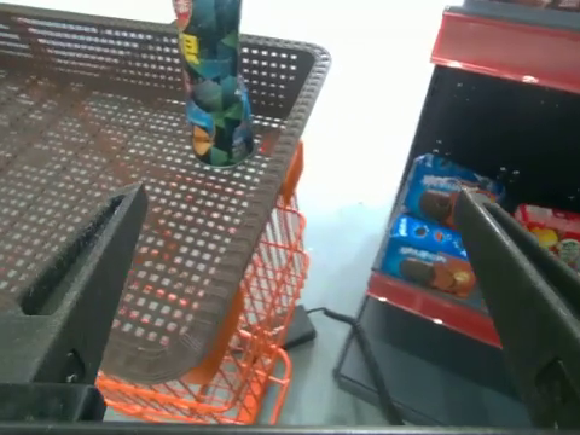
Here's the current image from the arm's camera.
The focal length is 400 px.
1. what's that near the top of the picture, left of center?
it's a tall, dark cylindrical container with a colorful geometric pattern.
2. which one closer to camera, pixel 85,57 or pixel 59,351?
Pixel 59,351.
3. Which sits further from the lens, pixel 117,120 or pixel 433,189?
Pixel 433,189.
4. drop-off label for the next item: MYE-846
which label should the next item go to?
the next item should go to MYE-846.
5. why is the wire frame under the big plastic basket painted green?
it isn't green, the wire frame is orange.
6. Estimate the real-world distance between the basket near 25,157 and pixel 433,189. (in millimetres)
604 mm.
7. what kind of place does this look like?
it looks like a shop or a mock store, with snack packets on a shelf and baskets nearby.
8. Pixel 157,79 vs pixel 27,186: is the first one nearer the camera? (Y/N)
N.
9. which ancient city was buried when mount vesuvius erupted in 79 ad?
pompeii was buried by that eruption, along with nearby towns like herculaneum.
